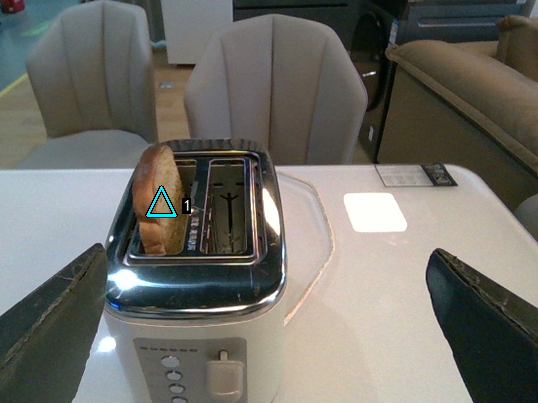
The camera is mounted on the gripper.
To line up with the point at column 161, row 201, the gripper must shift left.
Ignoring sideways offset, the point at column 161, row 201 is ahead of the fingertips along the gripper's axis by 20.5cm.
